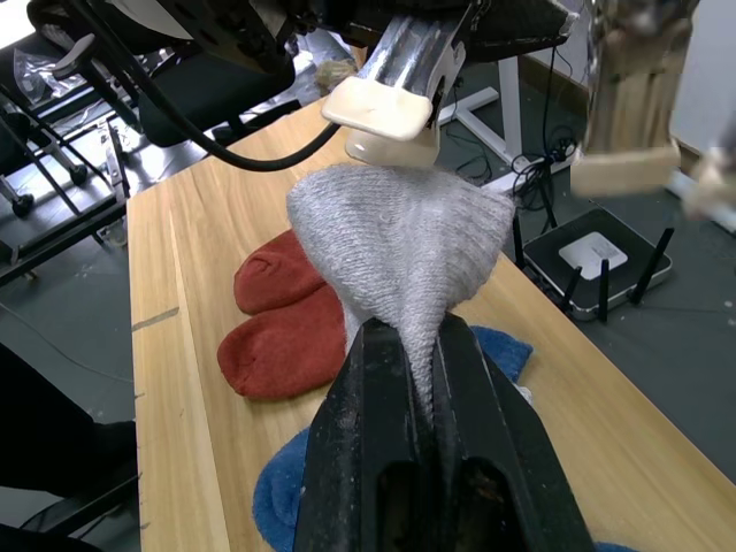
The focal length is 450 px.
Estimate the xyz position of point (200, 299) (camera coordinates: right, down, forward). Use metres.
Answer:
(-0.145, 0.018, 0.397)

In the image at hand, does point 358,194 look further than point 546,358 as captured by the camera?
No

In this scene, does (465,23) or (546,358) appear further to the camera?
(546,358)

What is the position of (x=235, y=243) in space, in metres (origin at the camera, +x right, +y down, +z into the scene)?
(-0.127, -0.035, 0.439)

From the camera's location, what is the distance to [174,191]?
20.81 inches

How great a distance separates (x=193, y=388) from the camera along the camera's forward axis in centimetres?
33.3

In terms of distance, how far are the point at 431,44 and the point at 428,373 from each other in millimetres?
70

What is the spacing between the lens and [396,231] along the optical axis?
0.097 meters

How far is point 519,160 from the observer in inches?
51.47

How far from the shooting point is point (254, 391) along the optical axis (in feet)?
1.011

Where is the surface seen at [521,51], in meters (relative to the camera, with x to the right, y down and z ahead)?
(0.039, -0.057, 0.110)

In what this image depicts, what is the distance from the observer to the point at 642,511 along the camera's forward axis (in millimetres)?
228

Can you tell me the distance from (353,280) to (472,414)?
0.038 m

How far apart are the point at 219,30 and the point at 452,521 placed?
12.9cm

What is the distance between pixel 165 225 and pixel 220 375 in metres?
0.224

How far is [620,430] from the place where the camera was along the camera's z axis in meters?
0.254

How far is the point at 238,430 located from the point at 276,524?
0.262 feet

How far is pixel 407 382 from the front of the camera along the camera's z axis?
0.224 feet

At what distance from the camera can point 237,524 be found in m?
0.259

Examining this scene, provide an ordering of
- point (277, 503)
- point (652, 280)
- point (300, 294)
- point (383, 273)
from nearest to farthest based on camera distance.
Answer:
point (383, 273)
point (277, 503)
point (300, 294)
point (652, 280)

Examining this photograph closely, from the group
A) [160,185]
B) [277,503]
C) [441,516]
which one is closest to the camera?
[441,516]

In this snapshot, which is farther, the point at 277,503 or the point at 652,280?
the point at 652,280

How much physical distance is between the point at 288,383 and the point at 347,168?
23.0cm
